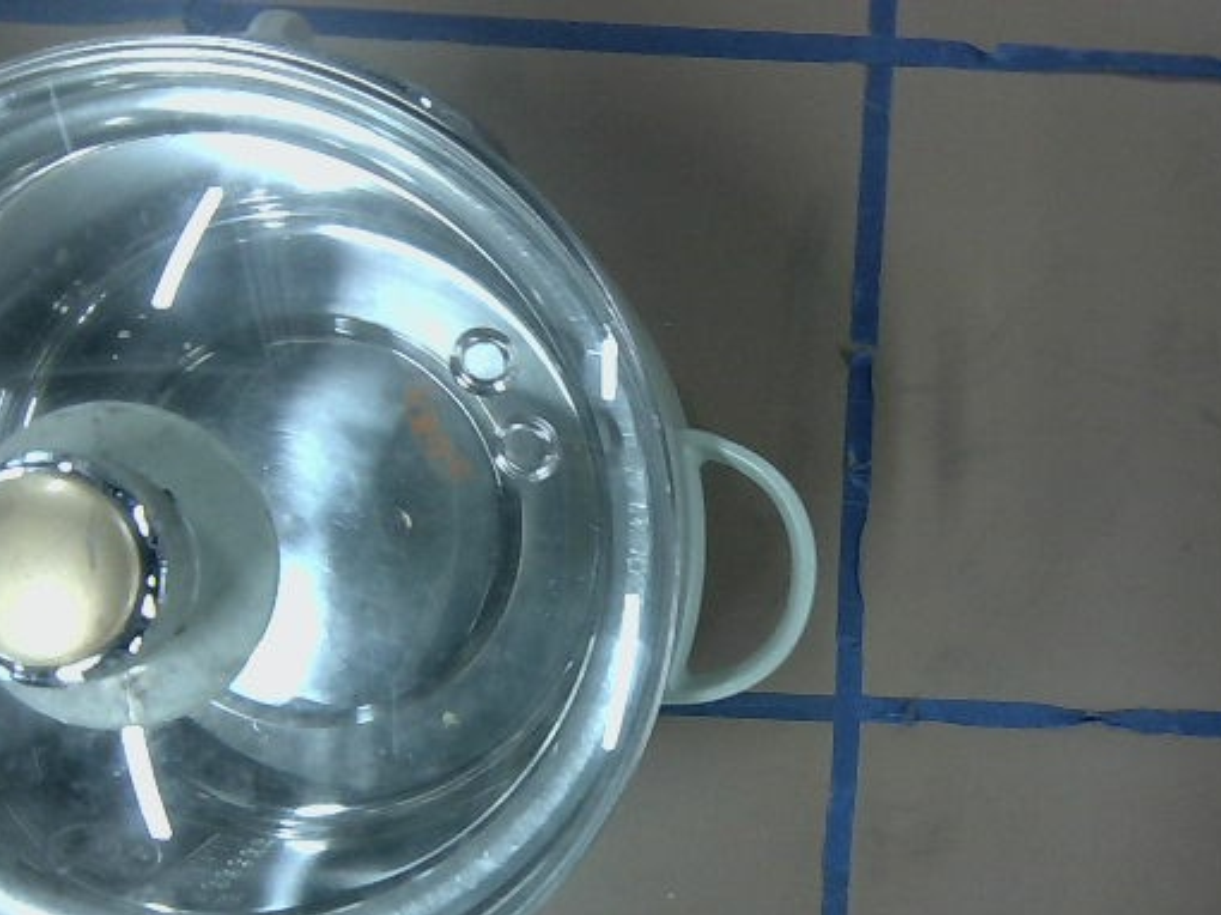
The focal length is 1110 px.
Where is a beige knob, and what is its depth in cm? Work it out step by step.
Location: (44, 544)
Endpoints: (49, 470), (49, 669)
Span in the image = 669 - 470 = 199 px
Real span ≈ 3.8 cm
Distance = focal length · real span / span in the image = 1110 · 3.8 / 199 = 21.2 cm
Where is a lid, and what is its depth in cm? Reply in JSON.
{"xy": [317, 525], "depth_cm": 34.6}
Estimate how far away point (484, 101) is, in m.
0.391
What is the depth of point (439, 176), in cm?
27.4
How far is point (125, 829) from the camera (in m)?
0.313
